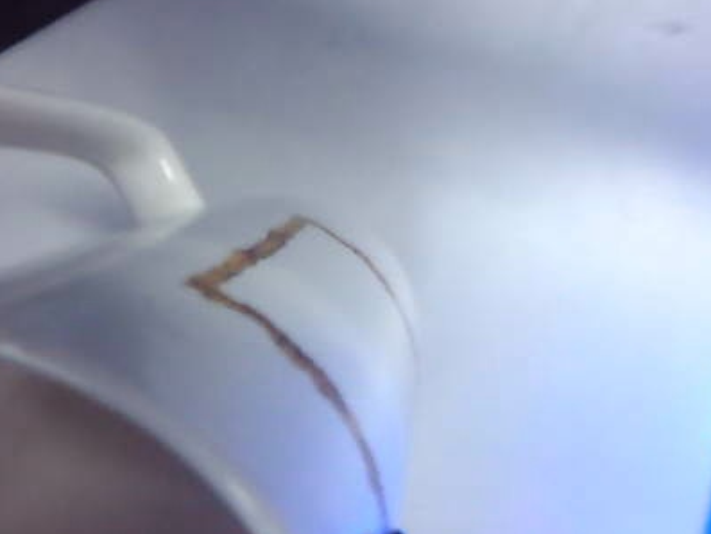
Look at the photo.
(1) Depth reading at pixel (359, 147), in centimetres?
Solution: 23.2
(2) What's the camera depth reading for pixel (462, 378), in centimetres?
Solution: 22.9
(3) Give me the range from the camera to pixel (599, 126). Give it in centimetres.
Solution: 22.8
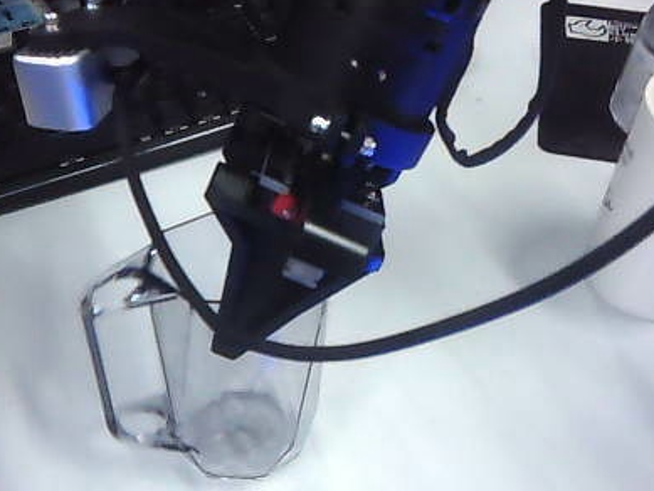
(4) Depth reading at pixel (160, 451), in centimetres?
Solution: 37.1
(5) What's the camera depth reading for pixel (306, 454), in centimetres?
Solution: 37.6
(6) Give me the range from the camera to pixel (71, 404). Give it in centimetres.
Solution: 38.5
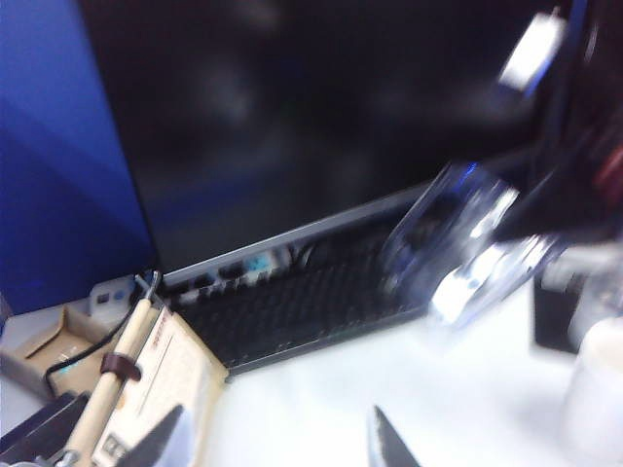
(7) Depth reading at pixel (76, 313), in centimetres?
Solution: 58.4
(8) What's the camera depth reading for pixel (66, 246), in centimetres?
Solution: 64.0
(9) Give me the range from the camera to pixel (238, 30). Give it in centimetres.
Solution: 40.5
